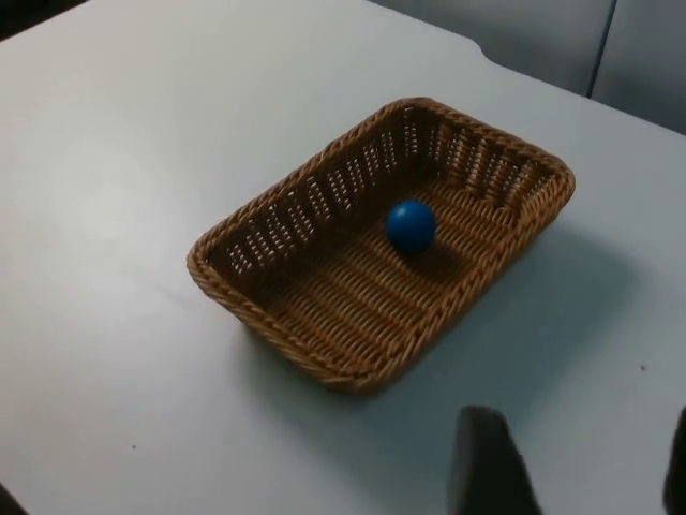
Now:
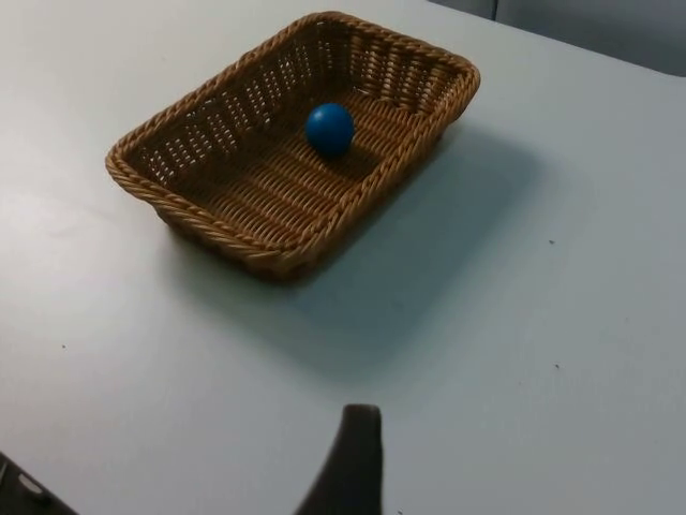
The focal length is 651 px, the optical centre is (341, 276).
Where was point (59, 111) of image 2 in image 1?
[146, 183]
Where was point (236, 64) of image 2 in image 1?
[320, 156]
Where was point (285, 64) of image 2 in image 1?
[370, 151]
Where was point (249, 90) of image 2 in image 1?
[331, 180]
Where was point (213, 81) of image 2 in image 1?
[297, 173]
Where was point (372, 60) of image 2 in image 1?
[459, 149]
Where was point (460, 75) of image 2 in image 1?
[553, 176]
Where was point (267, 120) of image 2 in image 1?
[347, 207]
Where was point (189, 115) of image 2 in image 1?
[271, 208]
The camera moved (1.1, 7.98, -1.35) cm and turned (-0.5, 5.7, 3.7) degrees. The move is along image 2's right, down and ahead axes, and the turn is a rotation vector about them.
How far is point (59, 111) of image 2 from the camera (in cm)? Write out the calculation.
Same point in image 1: (146, 183)
Lens distortion: small
Corrected for the turn = (146, 183) rotated by (0.5, -5.7, -3.7) degrees = (67, 189)
Parallax in y = 189 - 111 = 78 px
Pixels from centre = 189 - 276 = -87 px
Depth = (focal length * move down - pixels from centre * move ahead) / parallax = (651 * 7.98 - (-87) * (-1.35)) / 78 = (5194.98 - 117.45) / 78 = 5077.53 / 78 = 65.1 cm
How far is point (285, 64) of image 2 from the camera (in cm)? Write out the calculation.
Same point in image 1: (370, 151)
Lens distortion: small
Corrected for the turn = (370, 151) rotated by (0.5, -5.7, -3.7) degrees = (297, 145)
Parallax in y = 145 - 64 = 81 px
Pixels from centre = 145 - 276 = -131 px
Depth = (focal length * move down - pixels from centre * move ahead) / parallax = (651 * 7.98 - (-131) * (-1.35)) / 81 = (5194.98 - 176.85) / 81 = 5018.13 / 81 = 62.0 cm
